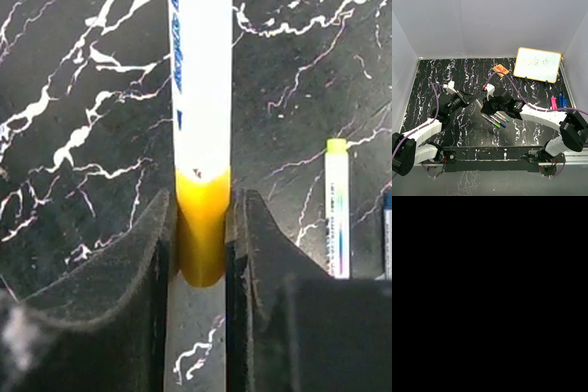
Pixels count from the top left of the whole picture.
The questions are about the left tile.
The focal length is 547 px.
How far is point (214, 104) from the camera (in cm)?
11.4
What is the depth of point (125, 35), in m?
0.30
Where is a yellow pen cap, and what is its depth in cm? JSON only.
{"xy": [203, 231], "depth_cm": 12.7}
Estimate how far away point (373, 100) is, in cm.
25.9
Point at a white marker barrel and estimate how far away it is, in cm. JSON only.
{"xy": [203, 35], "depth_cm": 10.6}
